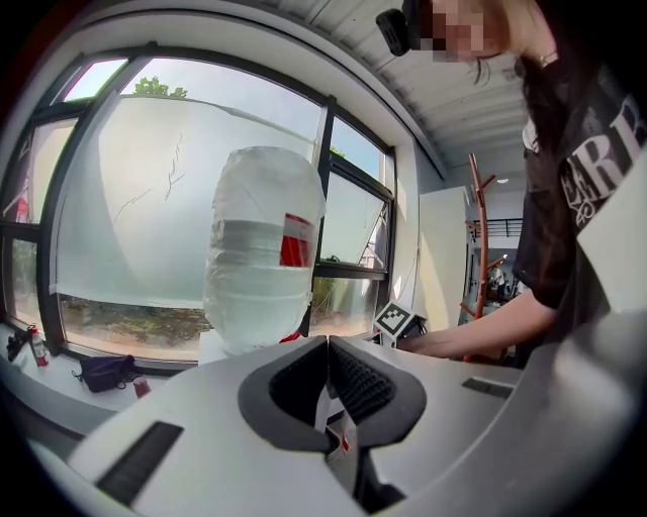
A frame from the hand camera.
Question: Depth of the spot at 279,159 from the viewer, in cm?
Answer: It's roughly 28.0 centimetres from the lens.

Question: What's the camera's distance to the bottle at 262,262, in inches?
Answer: Looks like 10.3 inches.

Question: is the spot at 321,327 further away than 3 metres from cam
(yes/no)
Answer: No.

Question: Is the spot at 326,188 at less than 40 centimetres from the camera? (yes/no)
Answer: No.

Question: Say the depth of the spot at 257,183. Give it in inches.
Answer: It's roughly 10.3 inches from the lens.

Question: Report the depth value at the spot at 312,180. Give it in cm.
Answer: 34.0 centimetres or so.

